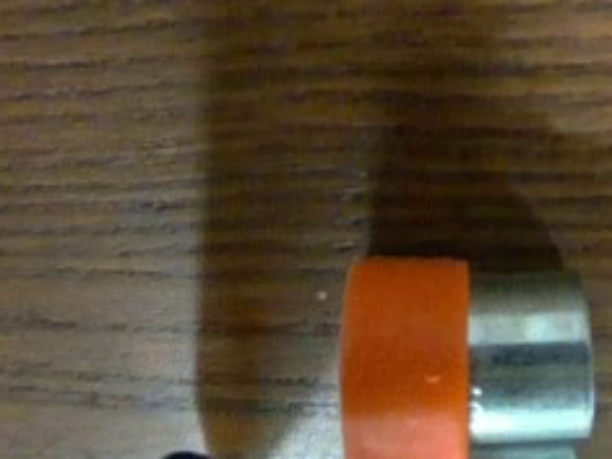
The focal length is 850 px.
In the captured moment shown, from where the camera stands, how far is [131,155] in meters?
0.091

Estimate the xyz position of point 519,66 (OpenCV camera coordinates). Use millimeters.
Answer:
(19, -15, 75)

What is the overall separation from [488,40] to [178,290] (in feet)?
0.147

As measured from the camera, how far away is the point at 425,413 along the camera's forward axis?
7.1 cm

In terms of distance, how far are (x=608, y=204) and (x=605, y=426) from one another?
0.028 m

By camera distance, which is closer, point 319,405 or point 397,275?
point 397,275

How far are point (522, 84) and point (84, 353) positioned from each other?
6.1 centimetres

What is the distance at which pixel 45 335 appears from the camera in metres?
0.107

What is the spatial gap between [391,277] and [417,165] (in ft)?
0.043

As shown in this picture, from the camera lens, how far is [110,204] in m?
0.095

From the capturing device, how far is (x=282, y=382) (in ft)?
0.329

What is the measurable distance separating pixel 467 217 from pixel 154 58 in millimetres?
33

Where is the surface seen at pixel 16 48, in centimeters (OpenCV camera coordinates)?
(-2.7, -1.7, 8.9)

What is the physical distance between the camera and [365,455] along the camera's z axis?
0.242 ft

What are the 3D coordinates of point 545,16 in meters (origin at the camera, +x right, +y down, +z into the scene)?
(0.021, -0.019, 0.072)

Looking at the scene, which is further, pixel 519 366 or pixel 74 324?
pixel 74 324

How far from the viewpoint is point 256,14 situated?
0.080m

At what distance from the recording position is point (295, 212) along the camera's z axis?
8.9 cm

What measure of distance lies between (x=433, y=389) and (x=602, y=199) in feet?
0.083

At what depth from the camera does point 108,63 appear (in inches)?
3.42
